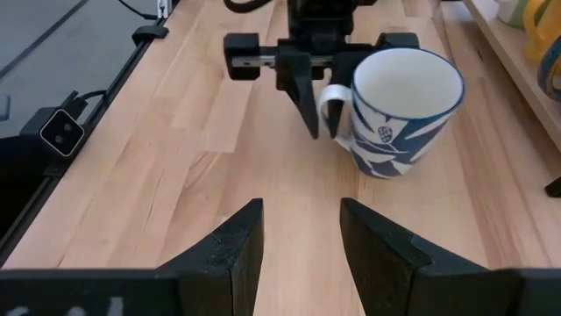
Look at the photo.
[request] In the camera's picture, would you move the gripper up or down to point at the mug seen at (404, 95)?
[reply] up
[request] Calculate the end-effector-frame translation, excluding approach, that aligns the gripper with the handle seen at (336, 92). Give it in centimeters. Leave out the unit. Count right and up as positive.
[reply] 4, 2
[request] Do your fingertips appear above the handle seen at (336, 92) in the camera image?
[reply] no
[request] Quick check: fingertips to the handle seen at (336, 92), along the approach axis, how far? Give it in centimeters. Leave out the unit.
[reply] 16
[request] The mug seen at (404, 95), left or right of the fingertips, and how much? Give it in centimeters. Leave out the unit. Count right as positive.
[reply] 10
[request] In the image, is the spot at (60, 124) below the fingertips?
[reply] no
